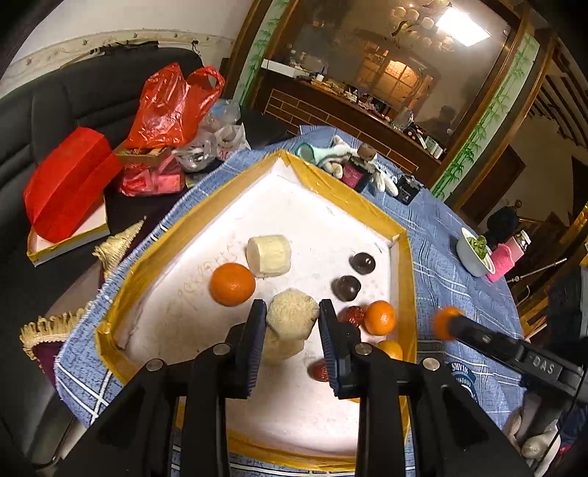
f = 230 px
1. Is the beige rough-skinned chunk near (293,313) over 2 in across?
Nope.
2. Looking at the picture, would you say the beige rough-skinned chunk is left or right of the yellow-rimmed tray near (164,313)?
Right.
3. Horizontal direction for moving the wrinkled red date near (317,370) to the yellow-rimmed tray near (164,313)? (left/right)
Left.
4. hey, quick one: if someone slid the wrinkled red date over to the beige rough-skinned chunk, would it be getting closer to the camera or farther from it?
Closer.
